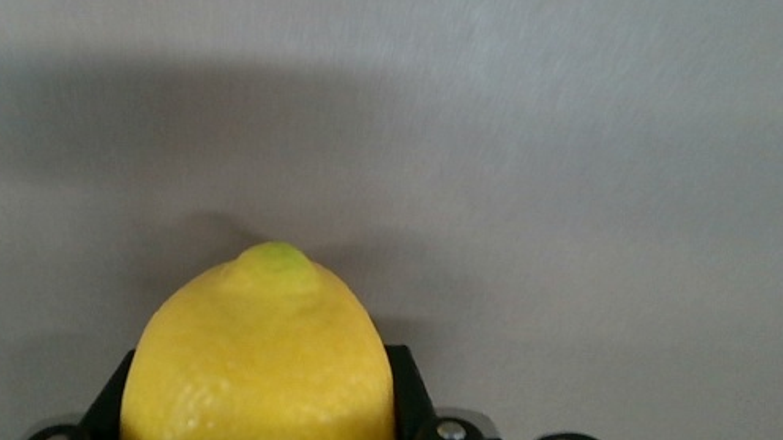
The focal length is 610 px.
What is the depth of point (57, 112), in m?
0.164
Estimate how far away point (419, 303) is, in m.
0.169
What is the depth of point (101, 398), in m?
0.130
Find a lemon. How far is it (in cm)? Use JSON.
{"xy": [258, 401], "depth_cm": 11.3}
